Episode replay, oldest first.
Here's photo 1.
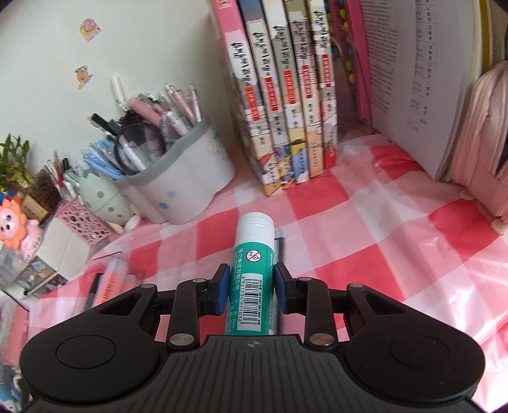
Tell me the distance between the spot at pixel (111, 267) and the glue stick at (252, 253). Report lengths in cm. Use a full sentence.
In the real scene, the spot at pixel (111, 267) and the glue stick at (252, 253) are separated by 18.6 cm, point to point.
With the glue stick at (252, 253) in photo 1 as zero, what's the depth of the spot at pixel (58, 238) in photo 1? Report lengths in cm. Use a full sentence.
Relative to the camera, the spot at pixel (58, 238) in photo 1 is deeper than the glue stick at (252, 253) in photo 1 by 16.9 cm.
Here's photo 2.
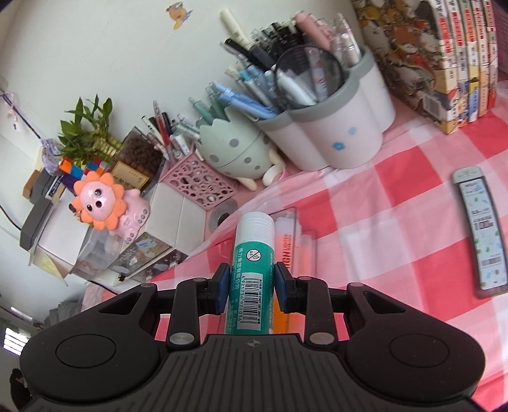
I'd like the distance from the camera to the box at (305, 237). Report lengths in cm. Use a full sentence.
The camera sees the box at (305, 237) at a depth of 21.6 cm.
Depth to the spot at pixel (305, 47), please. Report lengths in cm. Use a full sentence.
Looking through the camera, the spot at pixel (305, 47) is about 16.1 cm away.
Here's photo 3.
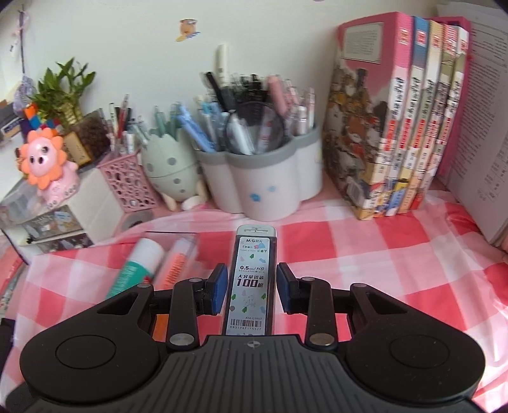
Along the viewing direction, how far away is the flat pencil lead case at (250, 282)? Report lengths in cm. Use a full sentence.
Measured from the camera, the flat pencil lead case at (250, 282) is 14.0 cm away.
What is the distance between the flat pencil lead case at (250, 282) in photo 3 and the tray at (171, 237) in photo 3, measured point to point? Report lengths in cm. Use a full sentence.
Measured point to point, the flat pencil lead case at (250, 282) in photo 3 and the tray at (171, 237) in photo 3 are 12.3 cm apart.
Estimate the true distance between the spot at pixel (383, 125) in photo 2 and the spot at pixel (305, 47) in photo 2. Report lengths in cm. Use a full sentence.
The spot at pixel (305, 47) in photo 2 lies at a distance from the spot at pixel (383, 125) in photo 2 of about 11.8 cm.
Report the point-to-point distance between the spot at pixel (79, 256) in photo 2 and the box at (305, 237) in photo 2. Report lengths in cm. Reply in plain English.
Straight-line distance, the spot at pixel (79, 256) in photo 2 to the box at (305, 237) in photo 2: 31.7 cm.
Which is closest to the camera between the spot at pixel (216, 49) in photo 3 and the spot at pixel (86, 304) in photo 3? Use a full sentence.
Of the spot at pixel (216, 49) in photo 3 and the spot at pixel (86, 304) in photo 3, the camera is closer to the spot at pixel (86, 304) in photo 3.
